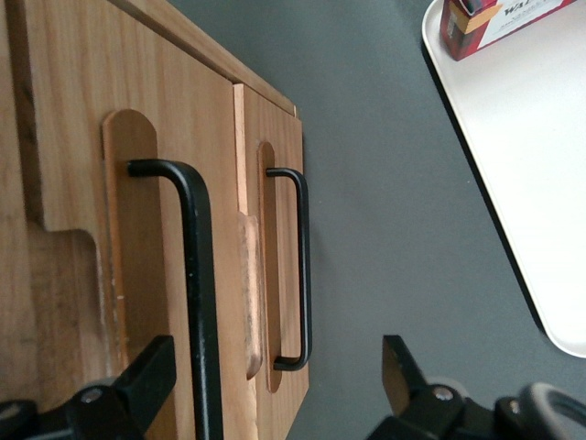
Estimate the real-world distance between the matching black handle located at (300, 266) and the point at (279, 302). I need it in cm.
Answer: About 4.8cm
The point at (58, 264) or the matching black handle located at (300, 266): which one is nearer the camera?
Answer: The point at (58, 264)
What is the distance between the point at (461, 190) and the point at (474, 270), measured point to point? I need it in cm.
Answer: About 8.6cm
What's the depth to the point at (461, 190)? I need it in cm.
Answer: About 36.4cm
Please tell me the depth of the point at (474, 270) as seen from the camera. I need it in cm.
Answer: About 36.8cm
